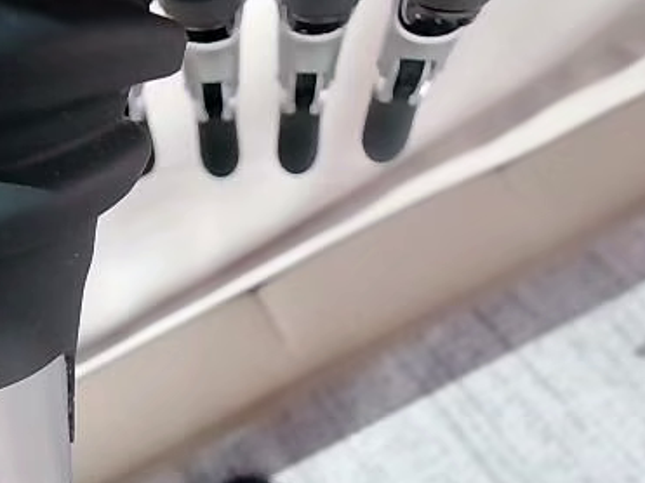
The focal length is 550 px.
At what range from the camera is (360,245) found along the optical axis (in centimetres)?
43.4

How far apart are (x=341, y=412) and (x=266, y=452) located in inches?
3.85

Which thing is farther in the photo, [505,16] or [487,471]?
[487,471]

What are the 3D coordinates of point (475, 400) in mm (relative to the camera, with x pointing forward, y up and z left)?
(642, -180, -169)

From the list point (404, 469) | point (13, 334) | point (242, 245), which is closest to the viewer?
point (13, 334)

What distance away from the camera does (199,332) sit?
39.8cm

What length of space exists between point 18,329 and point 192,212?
29.8cm

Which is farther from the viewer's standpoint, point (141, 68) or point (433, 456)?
point (433, 456)

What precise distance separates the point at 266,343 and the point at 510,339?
0.369 m

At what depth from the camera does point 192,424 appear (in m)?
0.395

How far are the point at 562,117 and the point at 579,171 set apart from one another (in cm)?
4.4

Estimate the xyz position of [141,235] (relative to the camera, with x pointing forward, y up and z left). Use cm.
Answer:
(33.6, 0.5, 11.4)

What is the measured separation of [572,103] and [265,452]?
1.448 feet

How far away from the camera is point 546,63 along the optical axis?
442 millimetres

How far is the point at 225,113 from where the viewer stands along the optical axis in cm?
15.2

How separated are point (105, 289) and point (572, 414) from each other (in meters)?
0.533

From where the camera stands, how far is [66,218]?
57 mm

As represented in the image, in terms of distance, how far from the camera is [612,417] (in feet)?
2.107

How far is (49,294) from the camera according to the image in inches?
2.31

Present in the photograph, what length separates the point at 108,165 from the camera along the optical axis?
0.208 ft

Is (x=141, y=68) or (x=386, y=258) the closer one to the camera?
(x=141, y=68)

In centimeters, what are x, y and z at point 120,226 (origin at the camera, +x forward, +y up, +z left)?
(32.7, 1.0, 12.5)

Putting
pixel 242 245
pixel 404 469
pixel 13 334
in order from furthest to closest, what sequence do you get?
pixel 404 469 → pixel 242 245 → pixel 13 334
